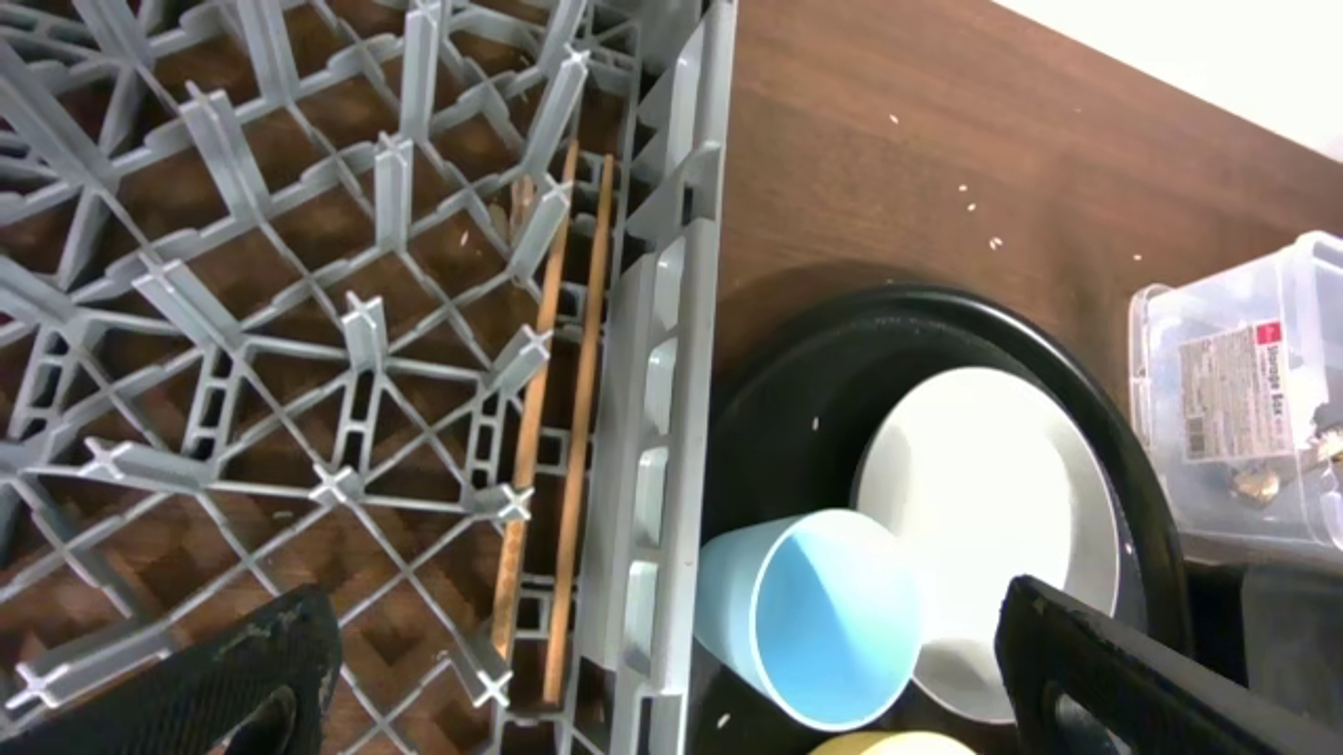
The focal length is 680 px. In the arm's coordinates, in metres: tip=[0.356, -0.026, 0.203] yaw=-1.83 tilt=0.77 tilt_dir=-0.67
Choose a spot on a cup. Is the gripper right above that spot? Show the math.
Cup: at (808, 590)
Where the gripper would land: (493, 567)
Offset right in the image ≈ 0.137 m
Offset up in the image ≈ -0.009 m
Image right, in the arm's axes = (cos(yaw), sin(yaw)) = (cos(-1.83), sin(-1.83)) = (-0.256, -0.967)
Image up, in the arm's axes = (-sin(yaw), cos(yaw)) = (0.967, -0.256)
Move = offset right * image right + offset up * image up = 0.137 * (-0.256, -0.967) + (-0.009) * (0.967, -0.256) = (-0.044, -0.130) m
New position = tip + move = (0.356, -0.026) + (-0.044, -0.130) = (0.312, -0.156) m
Length of the move = sqrt((-0.044)^2 + (-0.130)^2) = 0.137 m
Lined up (within 0.02 m)? 0.137 >= 0.02, so no
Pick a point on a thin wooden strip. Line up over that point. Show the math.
Thin wooden strip: at (580, 428)
Where the gripper would land: (493, 567)
Offset right in the image ≈ 0.033 m
Offset up in the image ≈ 0.058 m
Image right, in the arm's axes = (cos(yaw), sin(yaw)) = (cos(-1.83), sin(-1.83)) = (-0.256, -0.967)
Image up, in the arm's axes = (-sin(yaw), cos(yaw)) = (0.967, -0.256)
Move = offset right * image right + offset up * image up = 0.033 * (-0.256, -0.967) + 0.058 * (0.967, -0.256) = (0.048, -0.047) m
New position = tip + move = (0.356, -0.026) + (0.048, -0.047) = (0.404, -0.073) m
Length of the move = sqrt(0.048^2 + (-0.047)^2) = 0.067 m
Lined up to begin with (within 0.02 m)? 0.067 >= 0.02, so no
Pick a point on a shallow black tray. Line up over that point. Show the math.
Shallow black tray: at (832, 370)
Where the gripper would land: (493, 567)
Offset right in the image ≈ 0.177 m
Offset up in the image ≈ 0.104 m
Image right, in the arm's axes = (cos(yaw), sin(yaw)) = (cos(-1.83), sin(-1.83)) = (-0.256, -0.967)
Image up, in the arm's axes = (-sin(yaw), cos(yaw)) = (0.967, -0.256)
Move = offset right * image right + offset up * image up = 0.177 * (-0.256, -0.967) + 0.104 * (0.967, -0.256) = (0.055, -0.198) m
New position = tip + move = (0.356, -0.026) + (0.055, -0.198) = (0.411, -0.224) m
Length of the move = sqrt(0.055^2 + (-0.198)^2) = 0.205 m
Lined up to begin with (within 0.02 m)? 0.205 >= 0.02, so no
